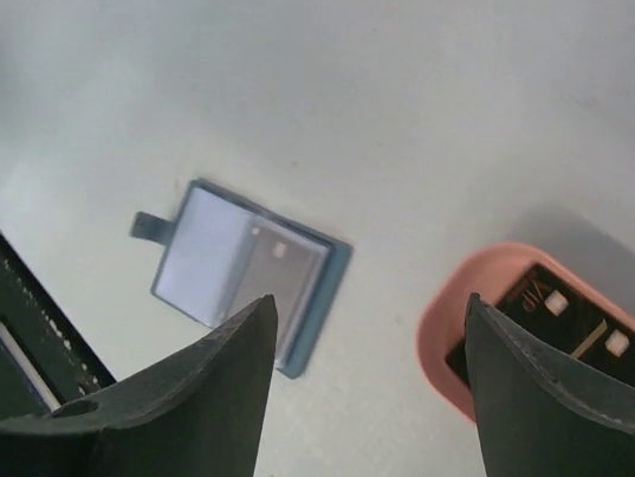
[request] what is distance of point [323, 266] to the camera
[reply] 36.1 cm
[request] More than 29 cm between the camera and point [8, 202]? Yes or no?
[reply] Yes
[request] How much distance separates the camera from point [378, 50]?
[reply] 37.3 cm
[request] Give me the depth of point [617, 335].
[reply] 26.9 cm
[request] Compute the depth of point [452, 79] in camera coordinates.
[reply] 34.3 cm
